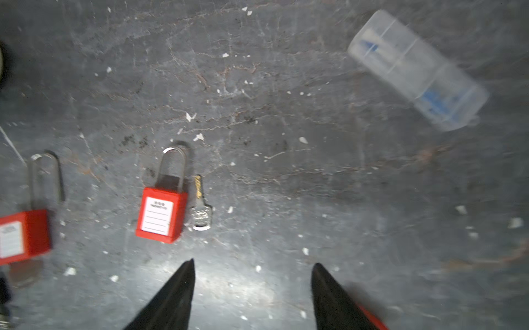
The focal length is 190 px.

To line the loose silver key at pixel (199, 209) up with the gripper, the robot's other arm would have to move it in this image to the right.
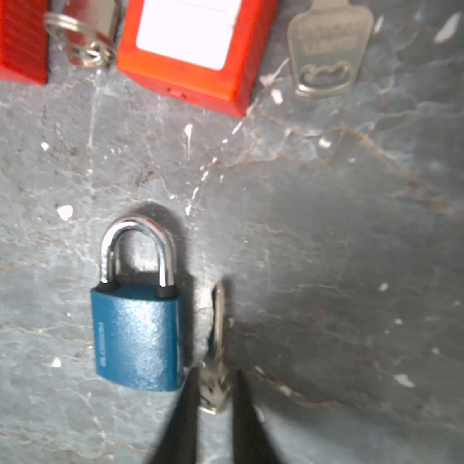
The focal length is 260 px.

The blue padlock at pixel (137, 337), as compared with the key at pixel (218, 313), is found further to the left in the image.
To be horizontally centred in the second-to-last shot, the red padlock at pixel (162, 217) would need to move right.
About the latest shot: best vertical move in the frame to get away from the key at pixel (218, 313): down
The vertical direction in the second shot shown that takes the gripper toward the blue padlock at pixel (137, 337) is up.
